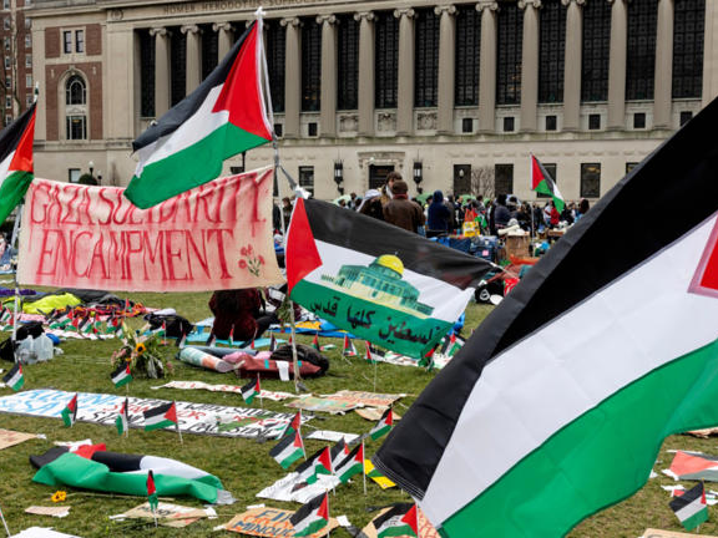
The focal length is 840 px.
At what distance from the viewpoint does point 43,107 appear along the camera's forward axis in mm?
71818

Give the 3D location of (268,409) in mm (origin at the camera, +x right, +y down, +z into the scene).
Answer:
(-887, 1377, 8238)

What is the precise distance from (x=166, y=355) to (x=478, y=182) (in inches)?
1908

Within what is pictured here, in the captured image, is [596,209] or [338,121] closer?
[596,209]

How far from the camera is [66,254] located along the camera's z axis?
33.6 ft

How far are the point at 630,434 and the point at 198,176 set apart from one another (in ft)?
20.0

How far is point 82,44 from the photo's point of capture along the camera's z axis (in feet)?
226

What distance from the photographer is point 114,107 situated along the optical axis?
67102 mm

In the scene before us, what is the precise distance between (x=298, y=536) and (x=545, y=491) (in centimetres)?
251

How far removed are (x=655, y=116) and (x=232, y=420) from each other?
5302 cm

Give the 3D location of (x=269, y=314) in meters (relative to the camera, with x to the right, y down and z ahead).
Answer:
(-1.39, 0.71, 13.11)

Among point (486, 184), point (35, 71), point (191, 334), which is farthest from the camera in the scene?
point (35, 71)

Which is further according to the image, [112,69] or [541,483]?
[112,69]

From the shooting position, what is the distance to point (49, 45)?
230 feet

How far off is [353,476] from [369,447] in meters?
0.72

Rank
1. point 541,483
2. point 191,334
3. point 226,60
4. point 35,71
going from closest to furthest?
point 541,483
point 226,60
point 191,334
point 35,71

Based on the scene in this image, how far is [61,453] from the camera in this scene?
6365 millimetres

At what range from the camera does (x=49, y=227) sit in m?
10.3

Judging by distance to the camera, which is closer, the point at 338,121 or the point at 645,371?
the point at 645,371

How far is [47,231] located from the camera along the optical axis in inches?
405

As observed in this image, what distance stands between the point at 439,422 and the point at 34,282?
8400mm

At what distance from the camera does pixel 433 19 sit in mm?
59993

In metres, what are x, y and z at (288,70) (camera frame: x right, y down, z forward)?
(-5.25, -14.82, 62.57)
